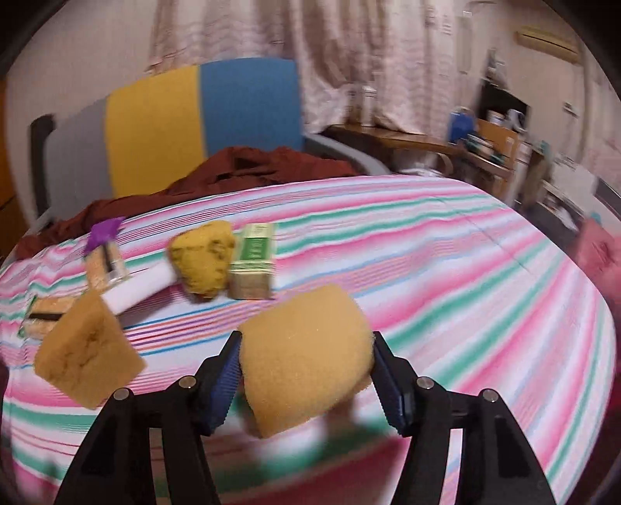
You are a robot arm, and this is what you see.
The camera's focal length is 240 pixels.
The striped cloth located at x=446, y=272 — depth, in millimetres? No need to be exact. Leave out the unit. Answer: 211
Tell me the distance from the camera to point x=353, y=210. [millimetres] No need to be exact. Leave out the unit. Answer: 306
Range to point x=496, y=203, in millimetres? No need to be exact. Leave out the unit. Answer: 387
